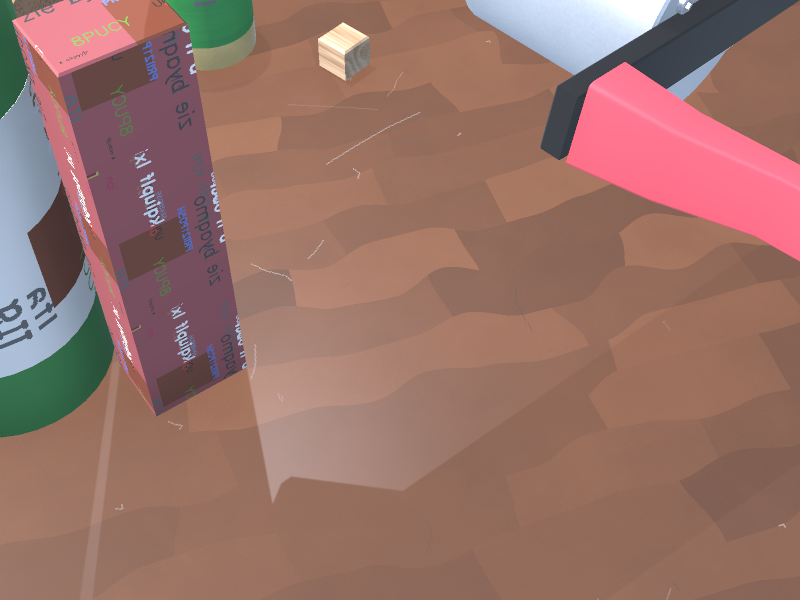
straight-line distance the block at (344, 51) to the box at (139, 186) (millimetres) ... 244
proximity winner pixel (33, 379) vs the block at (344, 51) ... pixel (33, 379)
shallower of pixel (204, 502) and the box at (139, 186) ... box at (139, 186)
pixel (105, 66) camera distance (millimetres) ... 358
